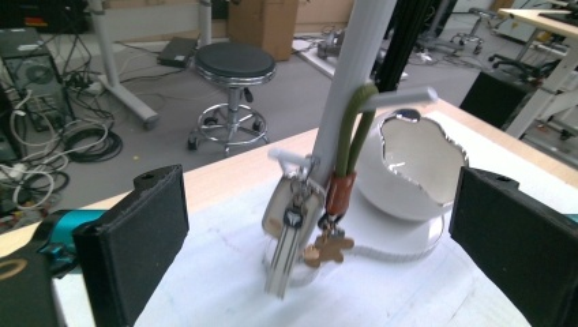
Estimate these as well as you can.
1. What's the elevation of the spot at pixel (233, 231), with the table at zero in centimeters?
about 0.0 cm
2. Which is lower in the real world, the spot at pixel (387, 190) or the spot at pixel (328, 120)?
the spot at pixel (387, 190)
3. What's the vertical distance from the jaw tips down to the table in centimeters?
about 19.4 cm
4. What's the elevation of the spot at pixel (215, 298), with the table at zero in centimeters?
about 0.0 cm
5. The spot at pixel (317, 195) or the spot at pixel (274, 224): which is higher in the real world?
the spot at pixel (317, 195)
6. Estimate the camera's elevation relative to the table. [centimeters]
about 27.0 cm
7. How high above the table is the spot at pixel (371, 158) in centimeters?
about 8.8 cm
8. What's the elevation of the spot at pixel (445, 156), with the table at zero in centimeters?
about 7.8 cm
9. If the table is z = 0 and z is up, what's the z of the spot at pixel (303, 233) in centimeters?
about 9.0 cm
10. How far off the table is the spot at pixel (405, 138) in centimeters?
about 8.0 cm
